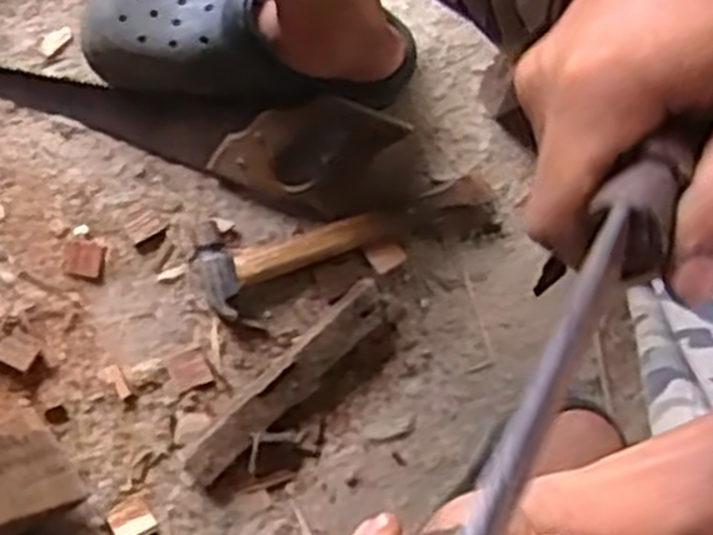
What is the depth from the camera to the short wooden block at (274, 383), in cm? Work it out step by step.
Opposite edges: (188, 474), (383, 294)
Physical size across the line of sight ~ 21.0 cm
Size in the image = sqrt((383 - 188)**2 + (474 - 294)**2) = 265 px
Focal length ~ 970 px
Depth = focal length * physical size / size in the image = 970 * 21.0 / 265 = 76.9 cm
